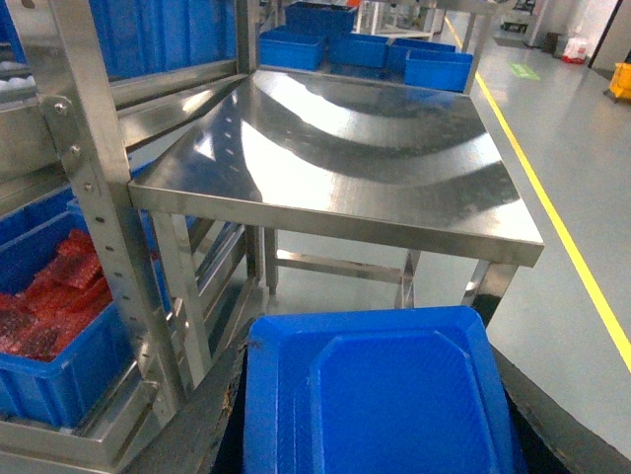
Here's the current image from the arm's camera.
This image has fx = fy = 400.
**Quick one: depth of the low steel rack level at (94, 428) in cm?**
I'd estimate 69.7 cm.

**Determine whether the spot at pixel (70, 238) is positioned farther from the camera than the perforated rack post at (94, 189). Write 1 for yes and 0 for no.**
1

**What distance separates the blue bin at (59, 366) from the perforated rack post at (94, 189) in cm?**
Somewhere around 31.7 cm.

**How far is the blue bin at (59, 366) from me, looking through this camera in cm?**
Depth: 62.1 cm.

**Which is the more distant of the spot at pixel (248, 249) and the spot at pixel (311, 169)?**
The more distant is the spot at pixel (248, 249).

